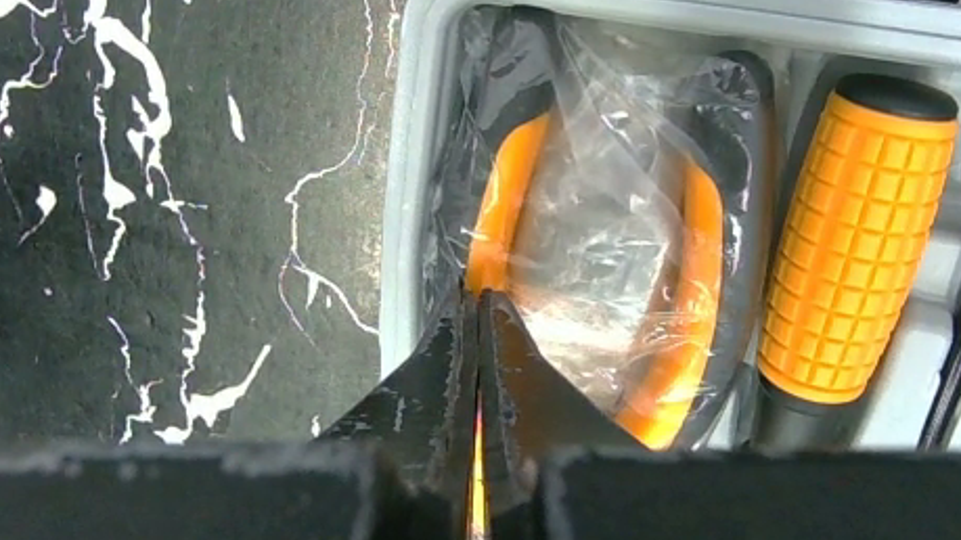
Input: Exercise: find the lateral displacement from the fingertips to the screwdriver at (880, 158). No need to be exact. Say it as you would aloud.
Output: Right by sixty-one millimetres
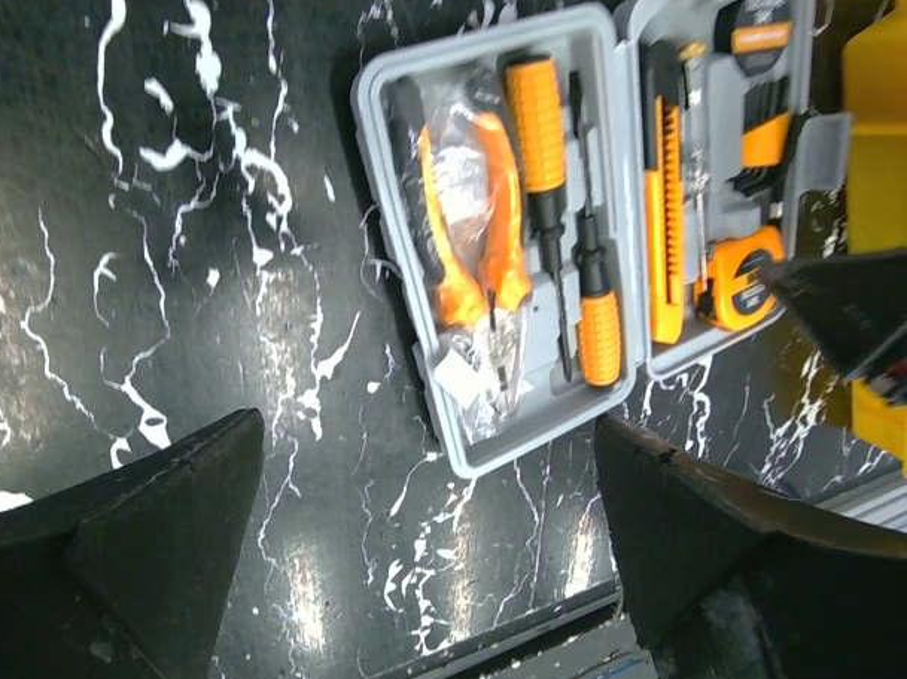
Input: Exercise: find the lateral displacement from the fingertips to the tool kit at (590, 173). No need to be exact. Say it as you would aloud.
Output: Right by seventy-five millimetres
